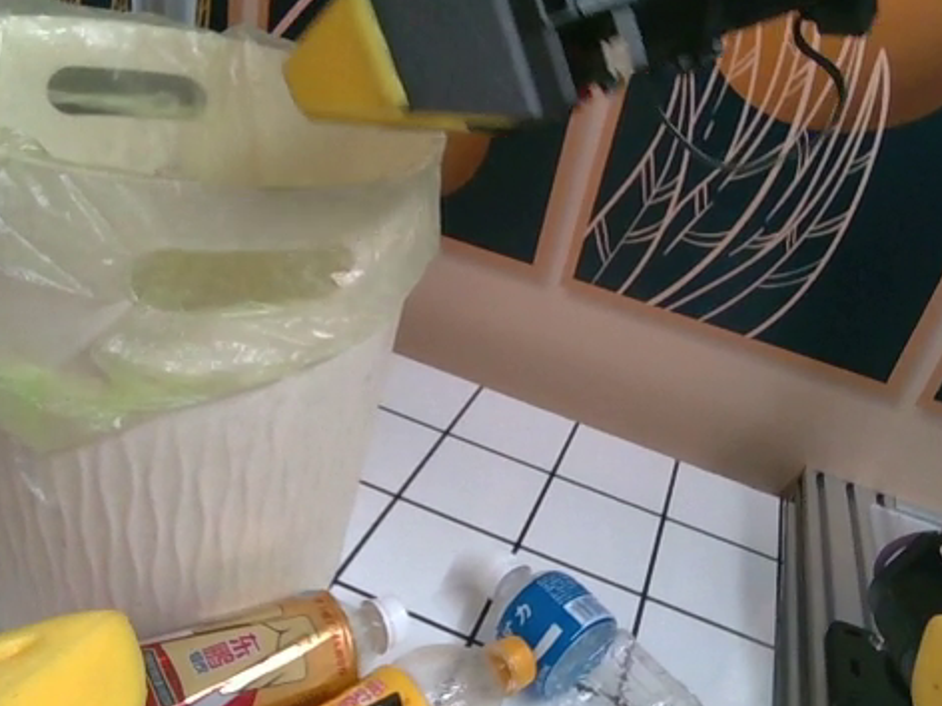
**Which horizontal direction, as seen in the wrist camera image, should the bin near [150, 272] be moved so it's aligned with the gripper?**
Right

**If the gripper moves 0.3m forward, will its fingertips undershoot the bin near [150, 272]?**
No

